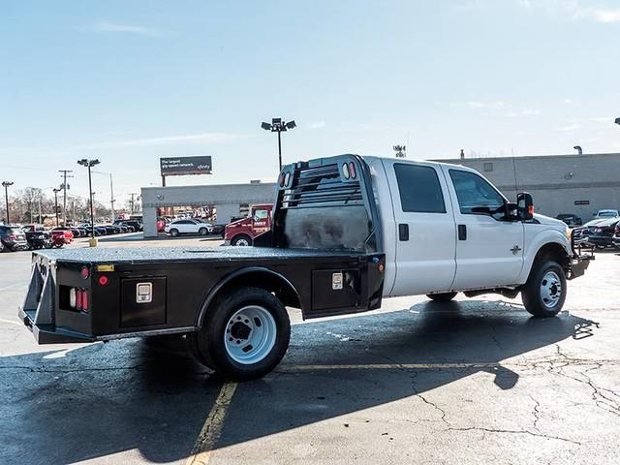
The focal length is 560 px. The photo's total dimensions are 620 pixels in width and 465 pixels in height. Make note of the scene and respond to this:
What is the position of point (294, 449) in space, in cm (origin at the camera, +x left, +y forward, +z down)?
(10, 381, 147)

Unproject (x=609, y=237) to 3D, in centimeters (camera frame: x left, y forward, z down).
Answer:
(-1057, 1975, 19)

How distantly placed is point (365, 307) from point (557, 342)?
2.58 meters

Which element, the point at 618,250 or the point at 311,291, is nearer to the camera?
the point at 311,291

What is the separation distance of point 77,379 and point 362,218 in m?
3.47

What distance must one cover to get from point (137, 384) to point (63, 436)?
4.28 ft

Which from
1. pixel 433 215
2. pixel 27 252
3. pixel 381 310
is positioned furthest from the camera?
pixel 27 252

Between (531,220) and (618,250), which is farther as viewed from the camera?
(618,250)

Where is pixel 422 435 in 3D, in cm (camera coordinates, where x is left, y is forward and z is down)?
(-81, 402, 146)

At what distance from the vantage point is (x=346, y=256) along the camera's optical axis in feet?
19.4

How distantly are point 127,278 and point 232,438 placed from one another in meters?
1.52

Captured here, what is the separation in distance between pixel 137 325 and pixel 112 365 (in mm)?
1799

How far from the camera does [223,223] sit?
5475 centimetres

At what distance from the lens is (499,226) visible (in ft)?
24.9

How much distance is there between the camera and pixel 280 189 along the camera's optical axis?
782cm

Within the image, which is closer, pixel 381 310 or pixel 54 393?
pixel 54 393

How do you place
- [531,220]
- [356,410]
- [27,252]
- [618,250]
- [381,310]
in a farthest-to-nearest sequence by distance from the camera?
[27,252] → [618,250] → [381,310] → [531,220] → [356,410]

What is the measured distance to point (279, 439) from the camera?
3969mm

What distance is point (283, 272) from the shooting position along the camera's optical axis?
17.8ft

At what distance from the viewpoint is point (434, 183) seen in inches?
277

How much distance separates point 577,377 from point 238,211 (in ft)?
169

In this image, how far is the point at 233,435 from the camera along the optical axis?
13.3 feet

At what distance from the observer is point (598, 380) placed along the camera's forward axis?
525 cm
